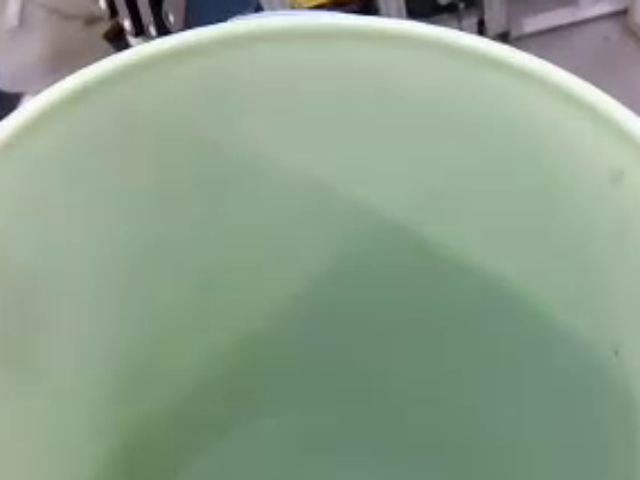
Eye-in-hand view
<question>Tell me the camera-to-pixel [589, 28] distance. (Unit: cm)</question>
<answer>222 cm</answer>
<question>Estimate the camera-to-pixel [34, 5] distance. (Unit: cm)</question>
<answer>296 cm</answer>
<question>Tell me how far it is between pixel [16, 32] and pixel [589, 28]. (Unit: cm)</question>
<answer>198 cm</answer>
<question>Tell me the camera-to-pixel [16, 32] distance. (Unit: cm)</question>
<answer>284 cm</answer>
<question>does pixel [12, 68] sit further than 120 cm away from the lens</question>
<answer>yes</answer>
